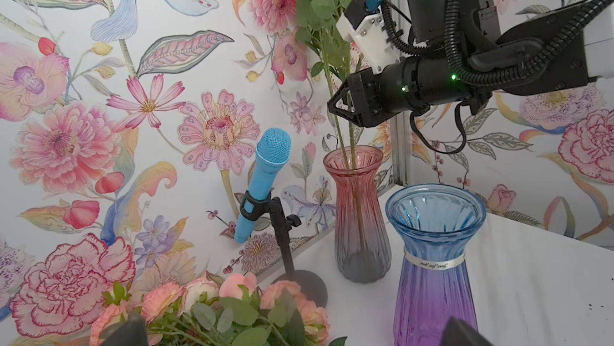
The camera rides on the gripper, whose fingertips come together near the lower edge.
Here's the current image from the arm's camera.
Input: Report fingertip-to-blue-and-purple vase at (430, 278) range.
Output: 29.1 centimetres
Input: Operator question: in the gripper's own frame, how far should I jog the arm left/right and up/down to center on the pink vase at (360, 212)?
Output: right: 10.7 centimetres; down: 20.7 centimetres
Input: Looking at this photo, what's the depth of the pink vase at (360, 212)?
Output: 51.0 centimetres
